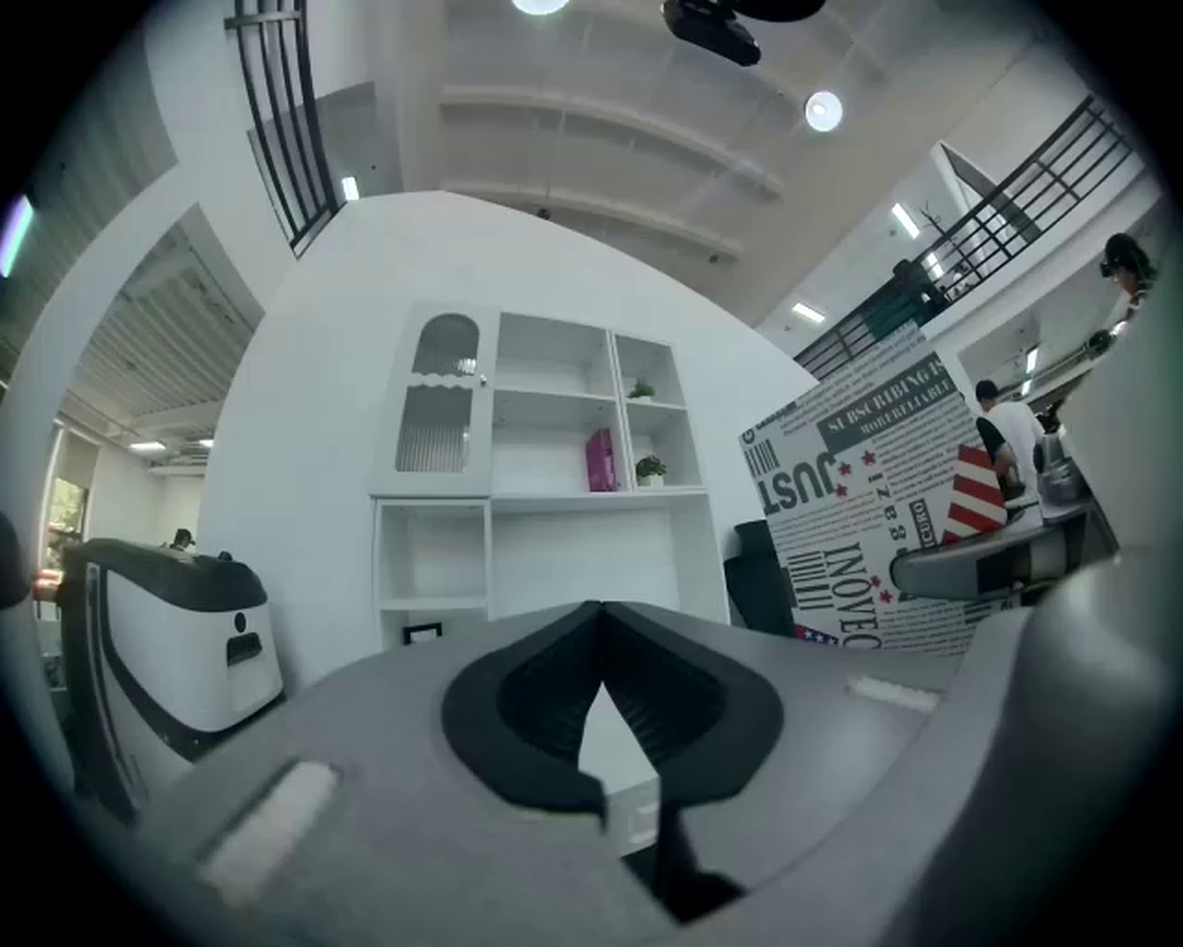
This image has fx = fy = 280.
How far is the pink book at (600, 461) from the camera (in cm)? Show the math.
True span: about 20.3 cm
Edges: (597, 432), (603, 491)
Apparent span = sqrt((603 - 597)^2 + (491 - 432)^2) = 59 px
Depth = focal length * true span / apparent span = 280 * 20.3 / 59 = 96.3 cm
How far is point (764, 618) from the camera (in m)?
0.868
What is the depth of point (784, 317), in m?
4.340
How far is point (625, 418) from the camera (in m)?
0.891
